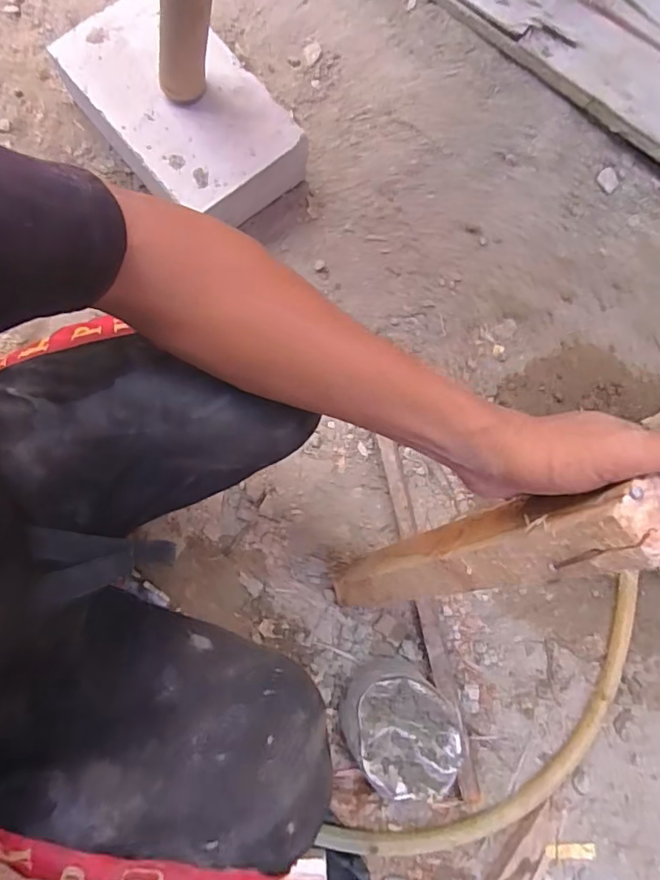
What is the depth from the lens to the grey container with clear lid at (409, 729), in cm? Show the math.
Edge pixels: (401, 657), (401, 802)
Actual size across the view ≈ 16.2 cm
Apparent size = 802 - 657 = 145 px
Focal length ≈ 540 px
Depth = focal length * actual size / apparent size = 540 * 16.2 / 145 = 60.3 cm
